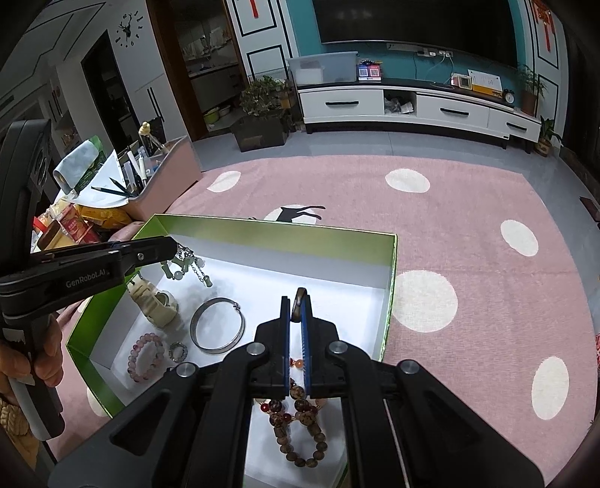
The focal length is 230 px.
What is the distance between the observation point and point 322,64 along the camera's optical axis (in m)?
1.22

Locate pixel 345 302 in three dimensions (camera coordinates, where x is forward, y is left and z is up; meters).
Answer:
(0.205, -0.045, -0.054)

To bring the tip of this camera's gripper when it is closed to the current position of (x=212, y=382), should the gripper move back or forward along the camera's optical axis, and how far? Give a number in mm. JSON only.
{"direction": "back", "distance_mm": 63}

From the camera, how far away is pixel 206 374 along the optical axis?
2.73 inches

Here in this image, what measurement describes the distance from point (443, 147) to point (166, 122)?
2792 millimetres

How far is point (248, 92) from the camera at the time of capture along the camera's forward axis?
1538mm

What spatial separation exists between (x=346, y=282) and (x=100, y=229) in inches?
19.12

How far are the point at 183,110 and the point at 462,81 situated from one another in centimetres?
271.4

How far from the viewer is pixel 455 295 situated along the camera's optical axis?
0.18 m

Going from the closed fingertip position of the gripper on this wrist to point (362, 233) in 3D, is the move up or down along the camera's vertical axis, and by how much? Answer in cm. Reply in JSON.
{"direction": "up", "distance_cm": 4.4}

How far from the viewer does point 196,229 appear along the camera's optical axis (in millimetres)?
239

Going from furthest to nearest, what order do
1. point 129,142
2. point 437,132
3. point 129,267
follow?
point 129,142
point 437,132
point 129,267

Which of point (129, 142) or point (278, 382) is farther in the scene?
point (129, 142)

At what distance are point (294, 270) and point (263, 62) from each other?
6.622ft

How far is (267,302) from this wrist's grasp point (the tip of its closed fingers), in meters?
0.10

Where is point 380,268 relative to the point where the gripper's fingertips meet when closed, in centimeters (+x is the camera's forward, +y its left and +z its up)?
(5.6, -6.9, 1.6)

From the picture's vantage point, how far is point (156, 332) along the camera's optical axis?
0.21 metres

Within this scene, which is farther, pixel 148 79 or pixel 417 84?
pixel 148 79

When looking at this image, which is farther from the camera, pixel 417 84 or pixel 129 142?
pixel 129 142

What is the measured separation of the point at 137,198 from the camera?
13.08 inches

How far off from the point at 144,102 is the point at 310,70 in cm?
209.3

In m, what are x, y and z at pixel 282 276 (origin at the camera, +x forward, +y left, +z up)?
(0.239, 0.014, -0.033)

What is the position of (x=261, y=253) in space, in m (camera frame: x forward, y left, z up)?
(0.228, 0.035, -0.009)

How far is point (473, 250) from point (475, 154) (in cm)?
152.5

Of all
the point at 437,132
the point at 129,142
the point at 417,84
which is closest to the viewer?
the point at 417,84

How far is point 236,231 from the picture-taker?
217 millimetres

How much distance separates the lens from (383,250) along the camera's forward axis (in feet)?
0.55
